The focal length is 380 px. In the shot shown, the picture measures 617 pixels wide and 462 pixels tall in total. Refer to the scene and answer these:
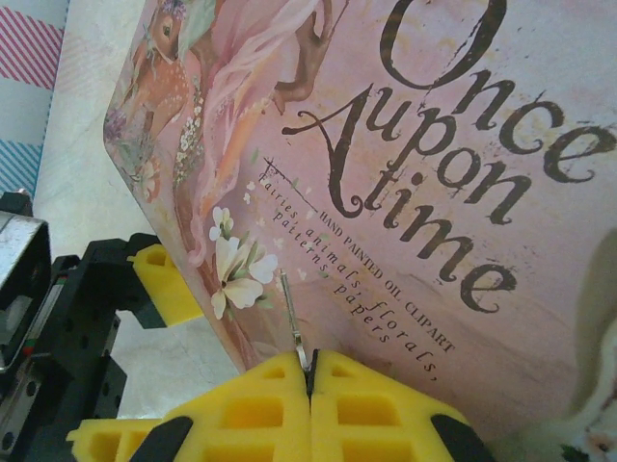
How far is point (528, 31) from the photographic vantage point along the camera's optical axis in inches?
2.75

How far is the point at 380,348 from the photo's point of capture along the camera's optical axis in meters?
0.088

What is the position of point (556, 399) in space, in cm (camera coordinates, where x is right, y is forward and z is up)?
(4.4, 6.5, -2.9)

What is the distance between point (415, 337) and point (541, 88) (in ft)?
0.179

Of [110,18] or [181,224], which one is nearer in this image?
[181,224]

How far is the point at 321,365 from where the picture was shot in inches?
3.25

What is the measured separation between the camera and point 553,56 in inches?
2.65

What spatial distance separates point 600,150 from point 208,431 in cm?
7.9

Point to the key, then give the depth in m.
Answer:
(292, 313), 0.103 m

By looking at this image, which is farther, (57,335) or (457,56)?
(57,335)

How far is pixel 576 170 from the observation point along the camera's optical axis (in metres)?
0.065

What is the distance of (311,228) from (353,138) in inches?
1.03

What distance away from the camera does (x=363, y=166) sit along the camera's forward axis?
0.304 ft

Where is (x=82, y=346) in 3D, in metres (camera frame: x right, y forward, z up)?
(-0.106, 0.179, -0.055)

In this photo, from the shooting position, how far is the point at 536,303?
0.068 m

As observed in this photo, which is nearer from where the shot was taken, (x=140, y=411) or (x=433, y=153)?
(x=433, y=153)

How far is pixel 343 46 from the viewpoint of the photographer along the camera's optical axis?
0.320 feet

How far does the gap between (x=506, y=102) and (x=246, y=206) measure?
7.7cm
